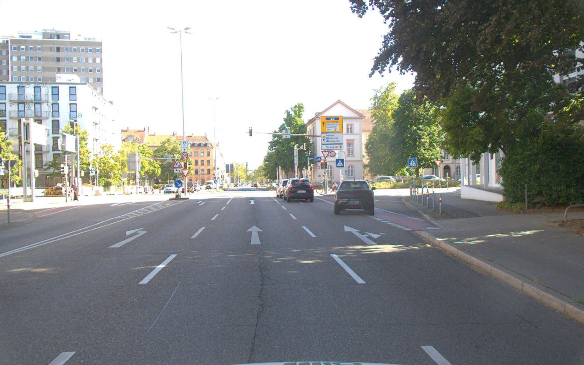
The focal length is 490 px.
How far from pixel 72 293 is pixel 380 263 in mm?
5294

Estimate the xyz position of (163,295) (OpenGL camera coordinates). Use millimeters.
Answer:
(-1794, -1490, -6631)

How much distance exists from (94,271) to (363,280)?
183 inches

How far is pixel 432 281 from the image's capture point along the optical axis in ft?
25.0

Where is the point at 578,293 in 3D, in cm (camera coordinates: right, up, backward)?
(358, -138, -625)

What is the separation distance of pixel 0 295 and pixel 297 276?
14.0 ft

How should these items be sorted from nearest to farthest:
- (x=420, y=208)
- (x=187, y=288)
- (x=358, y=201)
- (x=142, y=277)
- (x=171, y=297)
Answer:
(x=171, y=297), (x=187, y=288), (x=142, y=277), (x=358, y=201), (x=420, y=208)

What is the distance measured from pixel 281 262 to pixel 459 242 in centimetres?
453

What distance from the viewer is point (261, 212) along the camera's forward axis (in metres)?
23.4

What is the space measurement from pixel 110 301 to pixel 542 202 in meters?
18.3

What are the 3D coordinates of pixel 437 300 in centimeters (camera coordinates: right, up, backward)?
(187, -153, -652)

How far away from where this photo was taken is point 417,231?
15.0 m

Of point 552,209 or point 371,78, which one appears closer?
point 371,78

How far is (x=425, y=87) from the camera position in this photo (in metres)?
13.1

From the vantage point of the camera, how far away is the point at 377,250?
11.0 meters

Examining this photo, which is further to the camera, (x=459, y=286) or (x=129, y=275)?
(x=129, y=275)

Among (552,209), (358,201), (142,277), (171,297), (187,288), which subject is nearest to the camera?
(171,297)

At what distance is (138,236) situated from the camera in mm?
13939

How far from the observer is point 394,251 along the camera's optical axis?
35.1ft

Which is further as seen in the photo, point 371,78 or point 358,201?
point 358,201

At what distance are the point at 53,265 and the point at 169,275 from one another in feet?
8.54

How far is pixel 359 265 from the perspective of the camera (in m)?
8.86

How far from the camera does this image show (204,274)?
8.13 m
